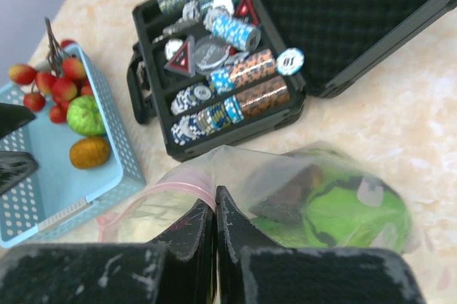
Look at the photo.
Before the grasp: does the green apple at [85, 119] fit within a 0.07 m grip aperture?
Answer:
yes
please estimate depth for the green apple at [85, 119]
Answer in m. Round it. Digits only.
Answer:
0.45
